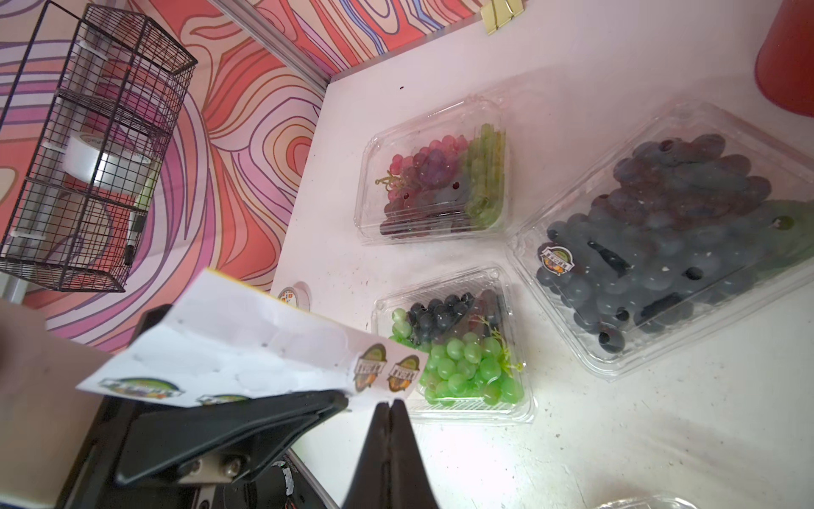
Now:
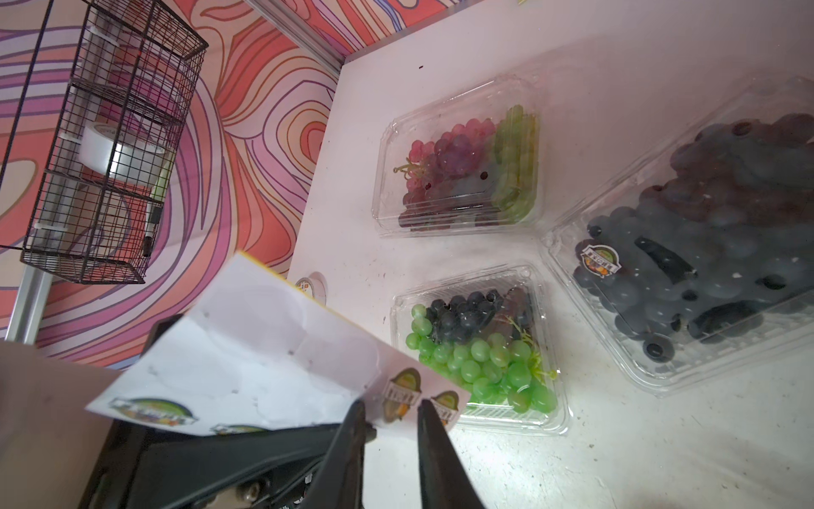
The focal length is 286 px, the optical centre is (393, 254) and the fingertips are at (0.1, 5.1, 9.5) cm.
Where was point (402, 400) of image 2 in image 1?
[370, 371]
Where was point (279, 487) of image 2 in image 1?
[259, 462]
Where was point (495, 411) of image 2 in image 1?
[469, 405]
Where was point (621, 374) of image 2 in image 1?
[579, 364]
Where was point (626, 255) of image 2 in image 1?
[579, 255]
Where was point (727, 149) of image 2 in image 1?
[657, 163]
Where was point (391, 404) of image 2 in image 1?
[361, 377]
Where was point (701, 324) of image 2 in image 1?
[644, 315]
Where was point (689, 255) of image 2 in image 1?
[628, 253]
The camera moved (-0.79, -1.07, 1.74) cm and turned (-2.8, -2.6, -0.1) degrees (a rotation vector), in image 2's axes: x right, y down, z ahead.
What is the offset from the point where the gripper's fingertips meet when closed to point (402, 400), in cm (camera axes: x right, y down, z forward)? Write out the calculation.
Match in image 1: (370, 371)
Lens distortion: small
Without the rotation = (370, 371) rotated by (2.8, 2.6, 0.1) degrees = (383, 355)
Shift in y = 355 - 400 = -45 px
Pixels from centre = 355 - 254 = 101 px
Depth = (focal length × move down - pixels from centre × move ahead) / shift = (286 × (-1.07) - 101 × 1.74) / (-45) = (-306.02 - 175.74) / (-45) = -481.76 / (-45) = 10.7 cm
Right of the camera ≈ 0.4 cm
Down from the camera ≈ 5.1 cm
Offset = (right, down, depth) - fingertips = (0.4, 5.1, 10.7) - (0.1, 5.1, 9.5) = (0.3, 0.0, 1.2) cm
Would the fingertips close on that exact spot? maybe
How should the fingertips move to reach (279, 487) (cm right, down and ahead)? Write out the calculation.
Match in image 1: (259, 462)
Lens distortion: small
Without the rotation = (259, 462) rotated by (2.8, 2.6, 0.1) degrees = (278, 437)
Shift in y = 437 - 487 = -50 px
Pixels from centre = 437 - 254 = 183 px
Depth = (focal length × move down - pixels from centre × move ahead) / shift = (286 × (-1.07) - 183 × 1.74) / (-50) = (-306.02 - 318.42) / (-50) = -624.44 / (-50) = 12.5 cm
Right of the camera ≈ -5.0 cm
Down from the camera ≈ 9.5 cm
Offset = (right, down, depth) - fingertips = (-5.0, 9.5, 12.5) - (0.1, 5.1, 9.5) = (-5.1, 4.4, 3.0) cm
Would the fingertips close on that exact spot? no
